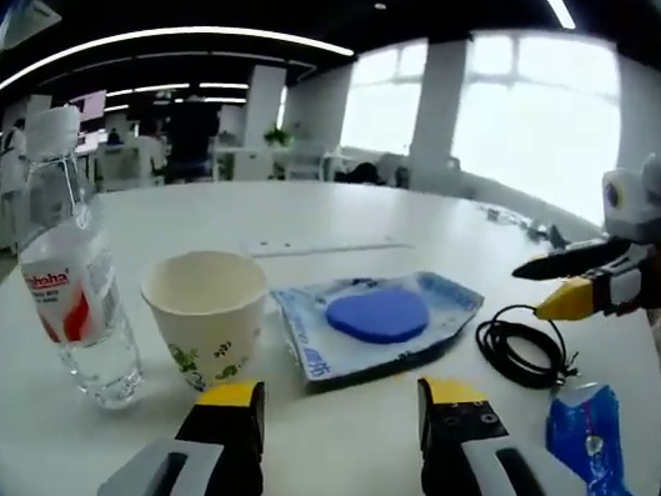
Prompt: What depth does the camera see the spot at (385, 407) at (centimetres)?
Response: about 15.5 cm

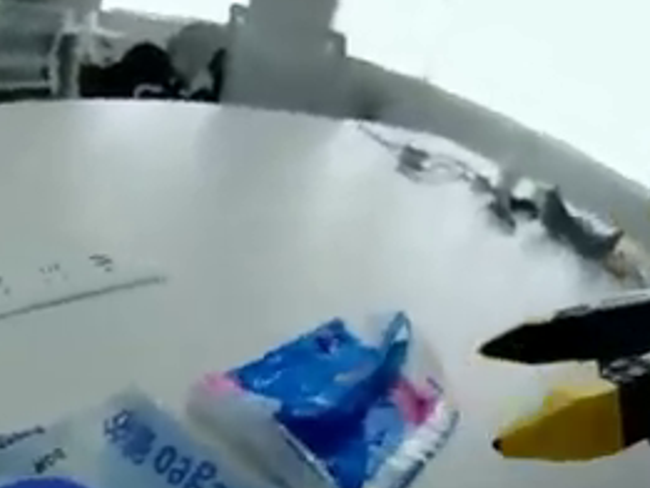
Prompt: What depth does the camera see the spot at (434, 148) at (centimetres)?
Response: about 144.2 cm

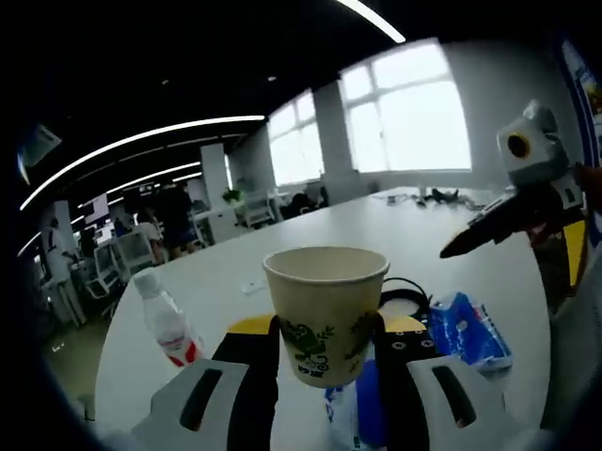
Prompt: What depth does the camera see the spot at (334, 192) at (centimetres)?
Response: about 157.6 cm

